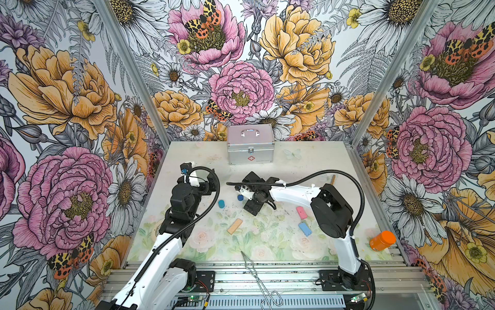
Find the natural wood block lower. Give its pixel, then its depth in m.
(233, 227), 0.876 m
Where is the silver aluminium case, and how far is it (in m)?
(249, 145), 1.035 m
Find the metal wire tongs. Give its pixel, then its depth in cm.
(274, 295), 72.5 cm
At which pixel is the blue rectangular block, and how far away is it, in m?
(307, 233), 0.856 m
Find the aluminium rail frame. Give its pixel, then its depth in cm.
(390, 279), 78.4 cm
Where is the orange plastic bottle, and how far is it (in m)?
(383, 240), 0.767 m
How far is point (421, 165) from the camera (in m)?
0.79
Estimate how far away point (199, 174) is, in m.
1.08
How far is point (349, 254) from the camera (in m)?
0.60
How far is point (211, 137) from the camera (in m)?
1.24
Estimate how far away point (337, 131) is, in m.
1.23
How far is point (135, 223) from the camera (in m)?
0.94
